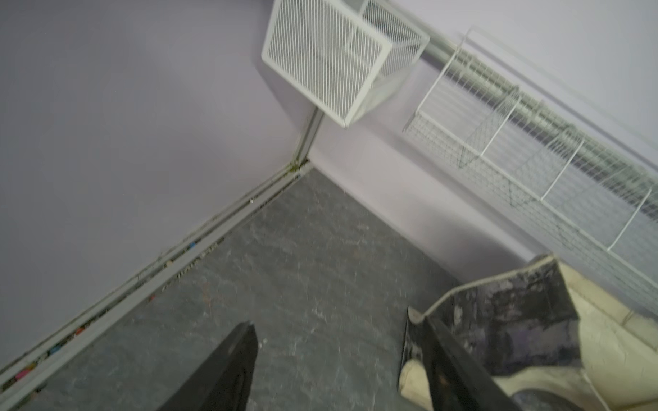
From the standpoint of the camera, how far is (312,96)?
30.2 centimetres

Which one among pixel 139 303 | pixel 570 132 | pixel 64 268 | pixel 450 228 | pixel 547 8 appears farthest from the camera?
pixel 450 228

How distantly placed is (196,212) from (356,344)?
36.5 cm

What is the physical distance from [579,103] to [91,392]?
803 mm

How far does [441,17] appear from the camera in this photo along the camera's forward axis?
17.23 inches

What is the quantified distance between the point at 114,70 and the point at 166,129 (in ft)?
0.28

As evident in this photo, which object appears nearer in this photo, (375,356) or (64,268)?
(64,268)

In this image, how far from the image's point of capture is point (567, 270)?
1.280 ft

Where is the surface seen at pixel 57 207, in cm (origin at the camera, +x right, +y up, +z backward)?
(-25.8, -0.2, -23.6)

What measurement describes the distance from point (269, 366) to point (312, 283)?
0.15m

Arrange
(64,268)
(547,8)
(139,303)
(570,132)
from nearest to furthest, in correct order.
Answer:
(64,268)
(139,303)
(547,8)
(570,132)

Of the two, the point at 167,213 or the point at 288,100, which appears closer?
the point at 167,213

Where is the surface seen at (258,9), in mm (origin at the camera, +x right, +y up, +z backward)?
(-90, 236, -308)

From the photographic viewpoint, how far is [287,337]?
1.306 feet

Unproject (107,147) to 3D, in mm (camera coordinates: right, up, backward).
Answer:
(-220, 54, -244)

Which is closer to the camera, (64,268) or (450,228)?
(64,268)

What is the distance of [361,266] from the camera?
1.791 feet

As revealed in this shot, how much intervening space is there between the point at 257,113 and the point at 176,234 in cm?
24.5

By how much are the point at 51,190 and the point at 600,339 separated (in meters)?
0.74

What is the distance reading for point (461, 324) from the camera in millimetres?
387

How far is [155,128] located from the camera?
27.7cm

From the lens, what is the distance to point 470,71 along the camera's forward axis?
0.43 metres

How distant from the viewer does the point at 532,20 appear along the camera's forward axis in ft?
1.27
